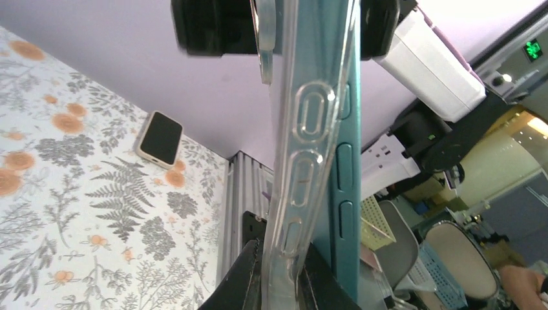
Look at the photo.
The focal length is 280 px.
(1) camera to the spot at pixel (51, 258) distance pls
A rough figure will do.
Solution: 13 in
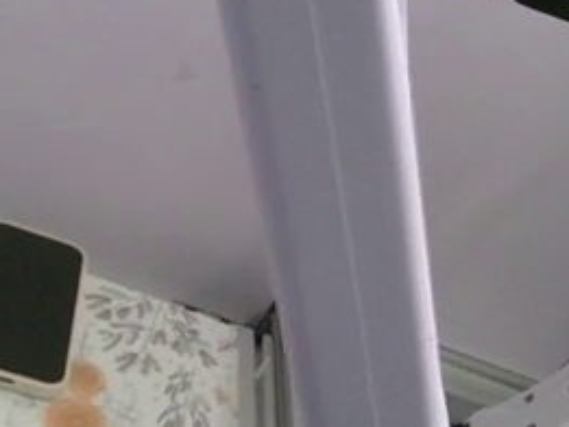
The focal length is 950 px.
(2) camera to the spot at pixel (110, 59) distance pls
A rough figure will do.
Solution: 26 in
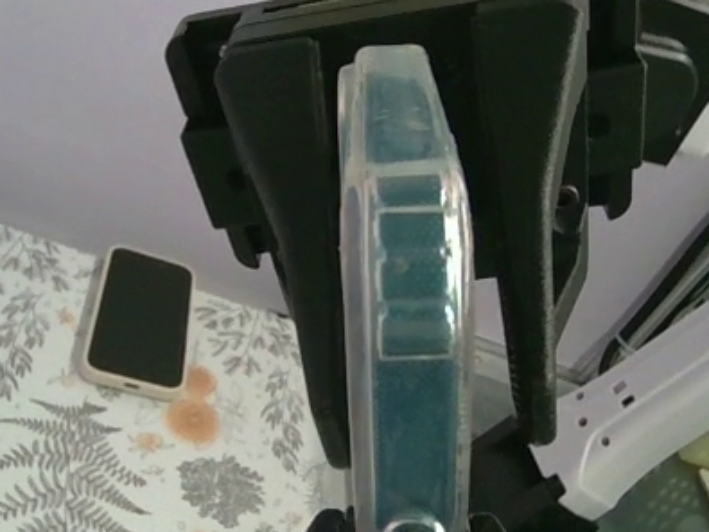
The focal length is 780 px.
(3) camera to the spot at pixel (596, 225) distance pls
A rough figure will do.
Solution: 30 in
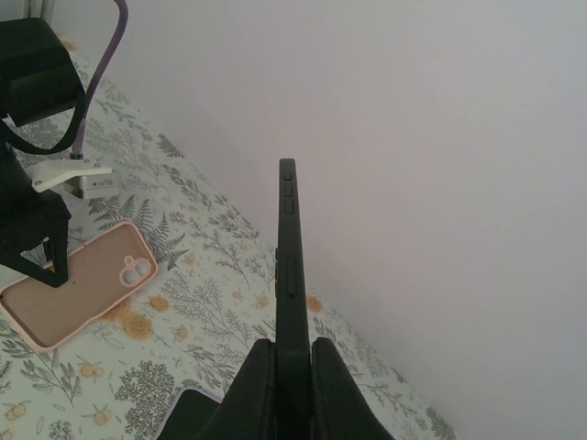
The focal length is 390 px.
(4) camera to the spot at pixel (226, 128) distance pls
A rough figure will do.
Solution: 24 in
